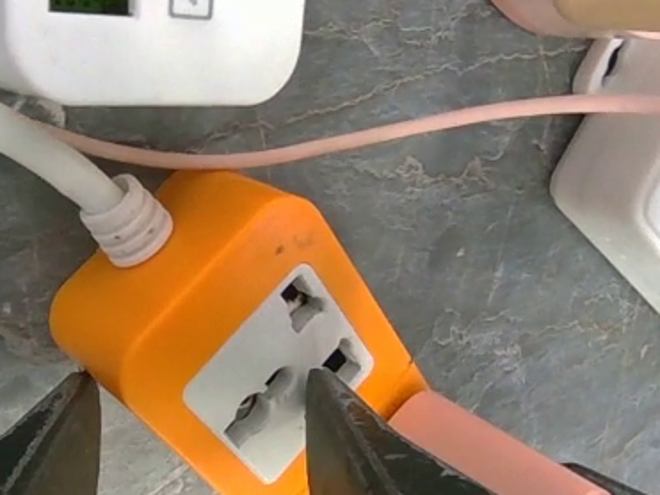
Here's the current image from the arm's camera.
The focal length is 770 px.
**Which one is less deep in the scene, the spot at pixel (324,383) or the spot at pixel (509,424)?**
the spot at pixel (324,383)

**What distance is the spot at pixel (203,189) from the camera at? No need to be exact.**
0.14 meters

**Given the spot at pixel (160,159) and the spot at pixel (68,189), return the one closer to the camera.**
the spot at pixel (68,189)

**Estimate depth: the spot at pixel (482,6). No need to be exact.**
0.20 meters

